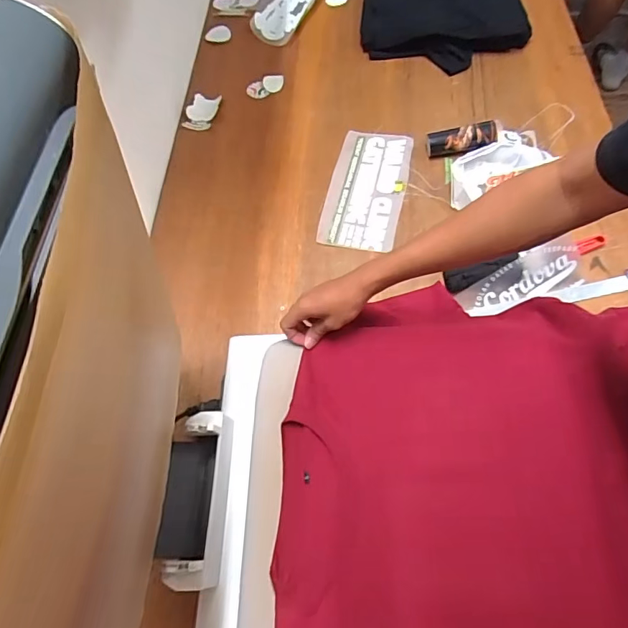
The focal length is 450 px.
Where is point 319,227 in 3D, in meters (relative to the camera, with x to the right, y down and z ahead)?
(0.012, -0.163, 0.818)

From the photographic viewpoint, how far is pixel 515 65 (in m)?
0.96

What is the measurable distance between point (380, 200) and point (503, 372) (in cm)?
41.0

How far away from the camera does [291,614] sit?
489 mm

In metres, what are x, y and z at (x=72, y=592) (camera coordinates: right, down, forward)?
(-0.231, 0.267, 0.485)

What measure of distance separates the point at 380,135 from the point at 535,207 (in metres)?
0.53

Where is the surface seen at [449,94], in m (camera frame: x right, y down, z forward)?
(0.308, -0.499, 0.963)

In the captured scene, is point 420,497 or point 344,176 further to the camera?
point 344,176

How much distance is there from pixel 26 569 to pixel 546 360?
603 mm

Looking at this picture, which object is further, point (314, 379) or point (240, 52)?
point (240, 52)

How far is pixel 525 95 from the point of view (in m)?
0.93

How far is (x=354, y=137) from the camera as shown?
2.939 feet

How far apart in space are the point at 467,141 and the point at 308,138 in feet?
1.09

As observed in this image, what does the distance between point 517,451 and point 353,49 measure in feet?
3.08

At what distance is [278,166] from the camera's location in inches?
35.70

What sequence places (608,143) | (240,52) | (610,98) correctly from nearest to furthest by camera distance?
(608,143) < (240,52) < (610,98)

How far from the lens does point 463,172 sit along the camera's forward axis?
31.45 inches

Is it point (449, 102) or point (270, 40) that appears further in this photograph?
point (270, 40)

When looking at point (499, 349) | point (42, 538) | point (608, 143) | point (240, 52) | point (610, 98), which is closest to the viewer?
point (608, 143)

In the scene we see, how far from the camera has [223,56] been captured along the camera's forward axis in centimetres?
108.7

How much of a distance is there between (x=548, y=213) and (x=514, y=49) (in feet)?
2.50

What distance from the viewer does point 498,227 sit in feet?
1.55

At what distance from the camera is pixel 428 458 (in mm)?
543
